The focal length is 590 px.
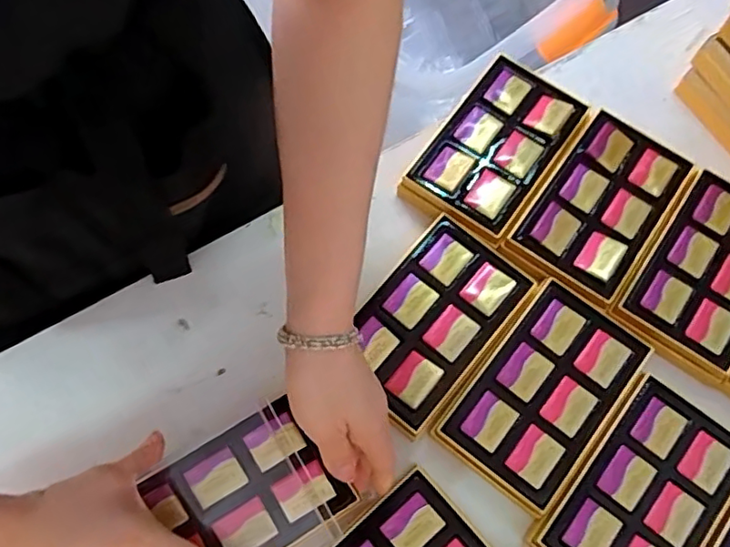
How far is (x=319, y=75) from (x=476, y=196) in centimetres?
23.4

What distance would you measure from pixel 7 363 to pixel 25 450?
78mm

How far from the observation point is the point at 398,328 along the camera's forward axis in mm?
481

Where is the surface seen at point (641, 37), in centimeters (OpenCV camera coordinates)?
(28.3, -23.9, 62.5)

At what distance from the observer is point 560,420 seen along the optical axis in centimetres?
45.7

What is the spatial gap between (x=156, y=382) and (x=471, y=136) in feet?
1.15

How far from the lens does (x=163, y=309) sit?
0.51 metres

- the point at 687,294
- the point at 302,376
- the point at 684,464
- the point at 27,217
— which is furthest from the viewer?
the point at 687,294

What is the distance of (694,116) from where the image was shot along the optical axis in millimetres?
599

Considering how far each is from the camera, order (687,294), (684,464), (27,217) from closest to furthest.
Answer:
(27,217) → (684,464) → (687,294)

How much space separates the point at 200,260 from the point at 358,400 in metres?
0.25

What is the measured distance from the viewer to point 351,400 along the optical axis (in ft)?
1.11

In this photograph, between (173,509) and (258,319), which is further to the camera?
(258,319)

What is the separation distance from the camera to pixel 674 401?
0.46 meters

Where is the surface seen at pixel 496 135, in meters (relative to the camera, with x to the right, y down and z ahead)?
(0.120, -0.124, 0.550)

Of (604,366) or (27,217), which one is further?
(604,366)

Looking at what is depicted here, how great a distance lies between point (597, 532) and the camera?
0.43 m

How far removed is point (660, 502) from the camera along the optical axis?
434 mm

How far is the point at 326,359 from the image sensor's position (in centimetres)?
34.1

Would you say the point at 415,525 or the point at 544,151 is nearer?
the point at 415,525

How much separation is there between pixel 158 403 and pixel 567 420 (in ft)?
1.08

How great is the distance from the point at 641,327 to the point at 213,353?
0.36 metres

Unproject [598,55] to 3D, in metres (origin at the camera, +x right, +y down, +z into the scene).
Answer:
(0.240, -0.222, 0.627)
